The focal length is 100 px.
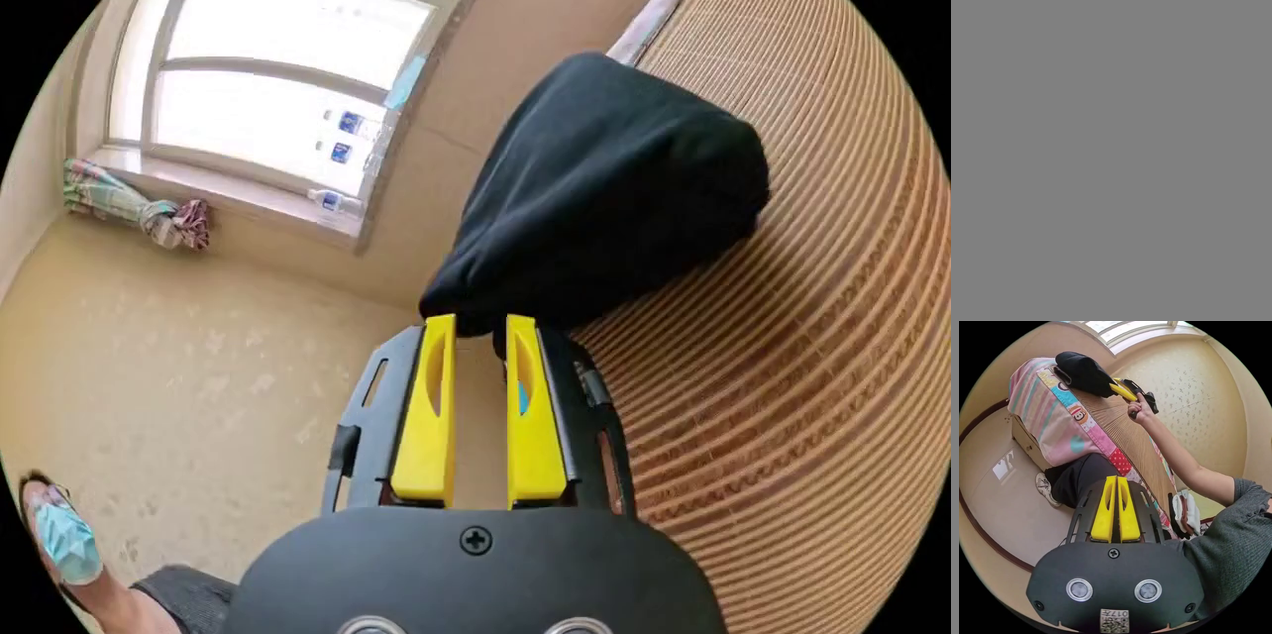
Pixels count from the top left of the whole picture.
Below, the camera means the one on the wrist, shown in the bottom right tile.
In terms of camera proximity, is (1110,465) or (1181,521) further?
(1181,521)

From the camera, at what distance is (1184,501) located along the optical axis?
87.6 centimetres

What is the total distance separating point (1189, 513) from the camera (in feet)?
2.520

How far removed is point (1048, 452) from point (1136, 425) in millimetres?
788

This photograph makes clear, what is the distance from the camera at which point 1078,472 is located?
1.135 feet

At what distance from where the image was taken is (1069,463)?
0.410 m

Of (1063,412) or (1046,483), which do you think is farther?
(1046,483)

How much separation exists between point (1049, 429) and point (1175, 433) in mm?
2045

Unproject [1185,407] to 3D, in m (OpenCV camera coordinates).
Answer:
(1.258, -1.278, 1.173)

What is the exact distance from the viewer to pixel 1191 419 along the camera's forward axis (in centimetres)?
125.7

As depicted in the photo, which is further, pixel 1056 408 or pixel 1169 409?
pixel 1169 409

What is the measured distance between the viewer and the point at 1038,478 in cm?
63.1

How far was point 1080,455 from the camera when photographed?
376mm

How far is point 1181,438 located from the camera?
5.176 ft

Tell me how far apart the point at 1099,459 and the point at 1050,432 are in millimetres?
263

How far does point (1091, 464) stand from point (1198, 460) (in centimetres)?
245.3

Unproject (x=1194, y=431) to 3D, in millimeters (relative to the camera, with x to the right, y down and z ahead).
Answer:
(1566, -920, 1381)
